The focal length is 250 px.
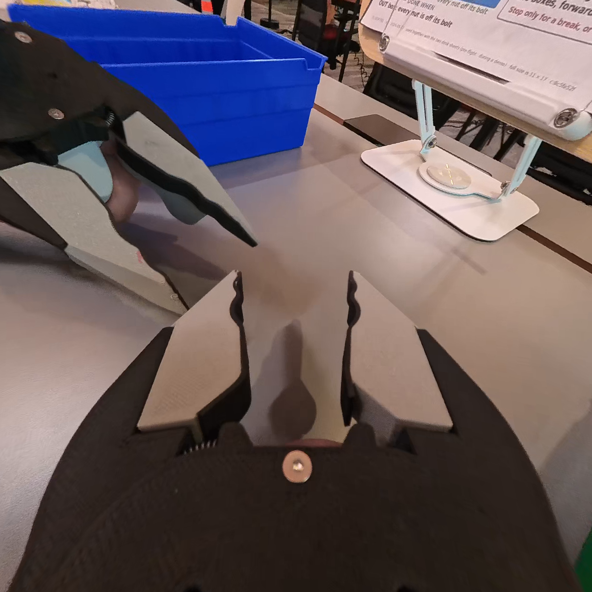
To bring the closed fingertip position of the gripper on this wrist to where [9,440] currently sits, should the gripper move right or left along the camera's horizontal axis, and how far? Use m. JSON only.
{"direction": "left", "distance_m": 0.155}

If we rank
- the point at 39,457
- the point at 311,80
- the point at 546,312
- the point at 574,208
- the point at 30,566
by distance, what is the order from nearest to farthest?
1. the point at 30,566
2. the point at 39,457
3. the point at 546,312
4. the point at 311,80
5. the point at 574,208

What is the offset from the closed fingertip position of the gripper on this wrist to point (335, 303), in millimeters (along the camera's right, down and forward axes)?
(35, 21, 62)

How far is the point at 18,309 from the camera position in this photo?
0.584 ft

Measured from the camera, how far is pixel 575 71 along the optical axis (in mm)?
181

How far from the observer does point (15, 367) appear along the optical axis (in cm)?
15.6

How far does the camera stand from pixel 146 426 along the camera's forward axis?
0.060 metres

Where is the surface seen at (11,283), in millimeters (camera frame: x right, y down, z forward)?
(-216, -9, 189)

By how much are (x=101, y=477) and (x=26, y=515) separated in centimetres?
13.1

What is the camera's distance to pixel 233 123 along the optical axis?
28.9 cm

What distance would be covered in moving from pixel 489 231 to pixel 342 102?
41.5 centimetres

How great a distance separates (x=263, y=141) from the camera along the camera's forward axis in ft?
1.090

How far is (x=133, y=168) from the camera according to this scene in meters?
0.152

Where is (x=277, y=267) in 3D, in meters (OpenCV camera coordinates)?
(-0.017, -0.026, 0.231)

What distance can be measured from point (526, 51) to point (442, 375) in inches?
11.27

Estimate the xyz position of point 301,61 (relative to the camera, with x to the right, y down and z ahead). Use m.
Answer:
(0.006, -0.264, 0.279)

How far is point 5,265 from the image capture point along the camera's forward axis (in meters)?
0.198

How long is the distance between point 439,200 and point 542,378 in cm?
23.4

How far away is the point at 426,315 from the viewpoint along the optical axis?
21.9 cm

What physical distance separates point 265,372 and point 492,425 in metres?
0.134

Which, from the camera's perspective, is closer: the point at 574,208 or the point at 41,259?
the point at 41,259

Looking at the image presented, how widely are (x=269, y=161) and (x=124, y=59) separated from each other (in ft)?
0.777

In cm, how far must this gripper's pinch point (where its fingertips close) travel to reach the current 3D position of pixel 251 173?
22.7

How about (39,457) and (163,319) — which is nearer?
(39,457)

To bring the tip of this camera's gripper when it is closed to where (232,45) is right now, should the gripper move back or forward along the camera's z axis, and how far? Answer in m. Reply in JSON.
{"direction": "forward", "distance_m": 0.240}

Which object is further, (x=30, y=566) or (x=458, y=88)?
(x=458, y=88)

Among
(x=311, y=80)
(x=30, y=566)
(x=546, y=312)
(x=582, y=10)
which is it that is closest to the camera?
(x=30, y=566)
